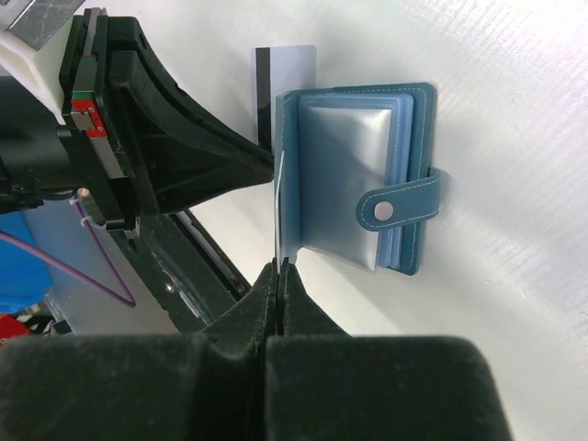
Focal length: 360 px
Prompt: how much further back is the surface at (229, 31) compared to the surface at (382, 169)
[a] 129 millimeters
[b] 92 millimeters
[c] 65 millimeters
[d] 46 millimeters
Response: c

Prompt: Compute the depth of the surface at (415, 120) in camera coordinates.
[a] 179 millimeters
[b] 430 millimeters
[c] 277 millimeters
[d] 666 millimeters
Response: a

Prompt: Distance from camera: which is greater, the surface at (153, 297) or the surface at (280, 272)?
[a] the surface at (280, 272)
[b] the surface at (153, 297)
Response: b

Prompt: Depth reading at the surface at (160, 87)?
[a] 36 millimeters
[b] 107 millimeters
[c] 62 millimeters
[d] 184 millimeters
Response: d

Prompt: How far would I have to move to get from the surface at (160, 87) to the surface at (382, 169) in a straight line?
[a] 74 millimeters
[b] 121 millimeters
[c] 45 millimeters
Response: b

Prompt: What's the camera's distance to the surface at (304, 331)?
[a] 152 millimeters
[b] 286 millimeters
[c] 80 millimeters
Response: c

